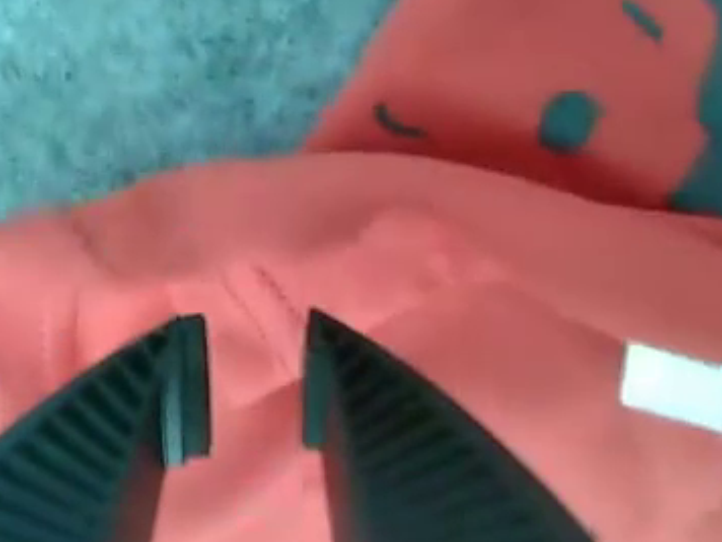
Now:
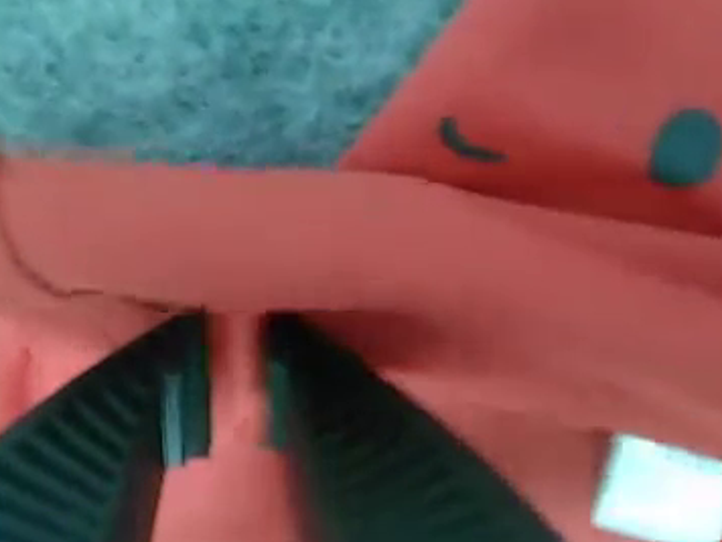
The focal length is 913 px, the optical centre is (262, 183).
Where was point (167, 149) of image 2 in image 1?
[163, 137]
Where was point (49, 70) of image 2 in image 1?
[68, 77]
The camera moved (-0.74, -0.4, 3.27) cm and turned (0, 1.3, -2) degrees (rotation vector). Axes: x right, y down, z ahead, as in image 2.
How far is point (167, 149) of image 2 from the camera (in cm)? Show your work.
Same point in image 1: (163, 137)
Lens distortion: small
Corrected for the turn = (163, 137) rotated by (0, -1.3, 2) degrees = (144, 133)
Disparity in x = 144 − 167 = -23 px
Pixels from centre = 144 − 262 = -118 px
Depth = (focal length × move right − pixels from centre × move ahead) / disparity = (913 × (-0.74) − (-118) × 3.27) / (-23) = (-675.62 − (-385.86)) / (-23) = -289.76 / (-23) = 12.6 cm
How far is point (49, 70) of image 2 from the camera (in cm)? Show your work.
Same point in image 1: (68, 77)
Lens distortion: small
Corrected for the turn = (68, 77) rotated by (0, -1.3, 2) degrees = (50, 69)
Disparity in x = 50 − 49 = 1 px, too small to triangulate
Depth by eye ≈ 12.7 cm
